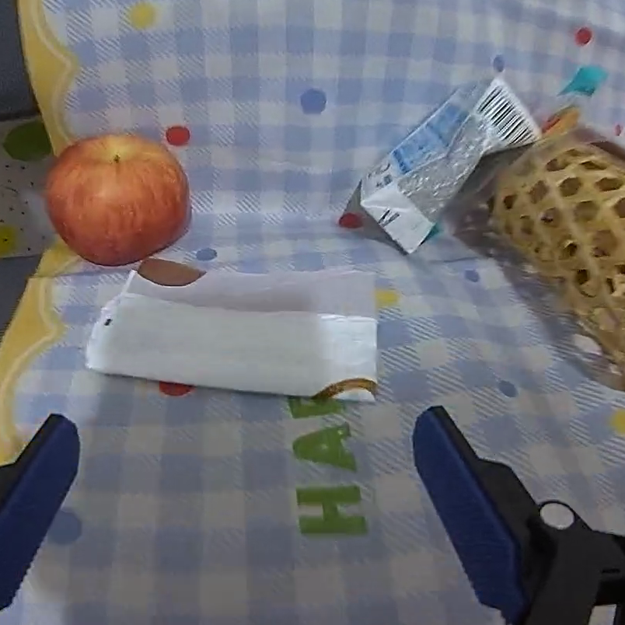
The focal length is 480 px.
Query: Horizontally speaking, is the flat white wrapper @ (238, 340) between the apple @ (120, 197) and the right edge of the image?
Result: yes
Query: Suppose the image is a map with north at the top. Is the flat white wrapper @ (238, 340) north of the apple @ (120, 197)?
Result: no
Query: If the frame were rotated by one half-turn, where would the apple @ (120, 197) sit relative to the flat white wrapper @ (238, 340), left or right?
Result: right
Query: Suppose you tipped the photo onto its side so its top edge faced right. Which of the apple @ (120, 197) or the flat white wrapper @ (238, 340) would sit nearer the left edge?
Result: the flat white wrapper
